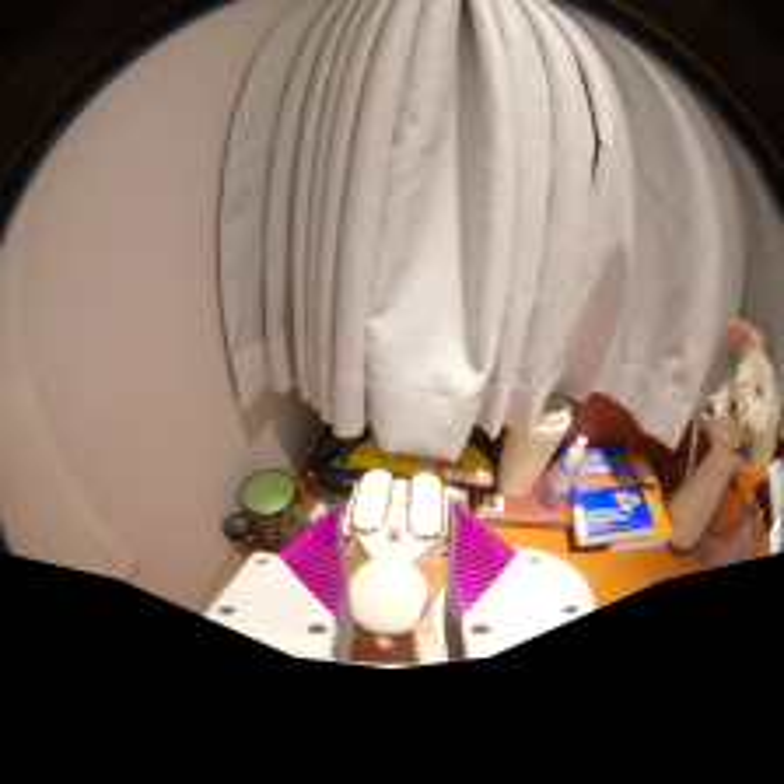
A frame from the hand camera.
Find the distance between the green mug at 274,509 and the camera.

About 34cm.

